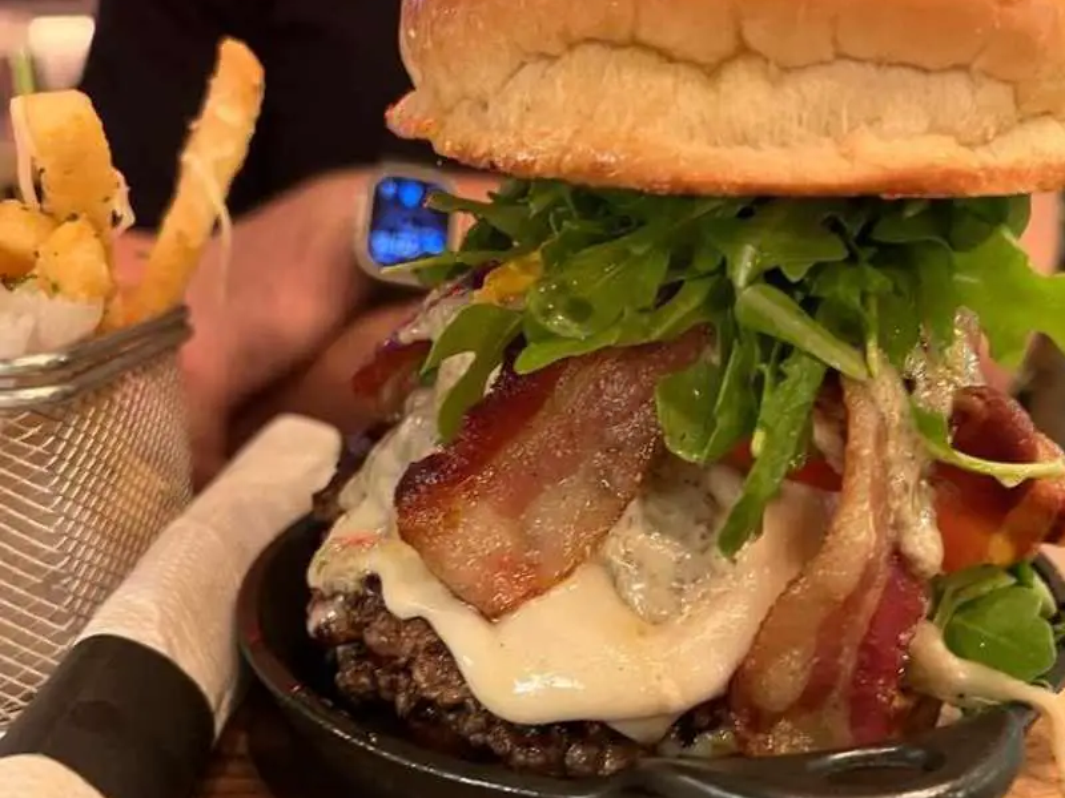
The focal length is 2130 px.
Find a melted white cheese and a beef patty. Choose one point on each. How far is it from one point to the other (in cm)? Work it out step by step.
Melted white cheese: at (591, 603), depth ≈ 31.0 cm
Beef patty: at (445, 696), depth ≈ 30.8 cm
Gap in the image plane ≈ 2.5 cm
Depth gap = 31.0 − 30.8 = 0.2 cm
Straight-line distance = √(gap in the image plane² + depth gap²) = √(2.5² + 0.2²) = 2.5 cm
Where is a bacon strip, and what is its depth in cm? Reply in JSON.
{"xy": [838, 619], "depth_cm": 30.5}
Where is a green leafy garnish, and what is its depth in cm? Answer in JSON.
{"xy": [759, 309], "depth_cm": 30.2}
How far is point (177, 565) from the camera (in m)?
0.34
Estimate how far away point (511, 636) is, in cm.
30.7
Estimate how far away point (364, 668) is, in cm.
31.9
